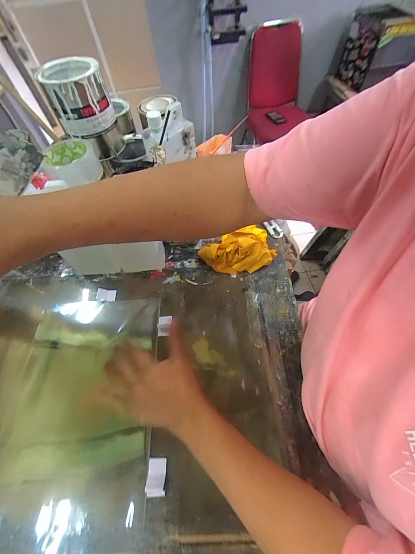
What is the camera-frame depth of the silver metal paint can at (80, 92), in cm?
42.9
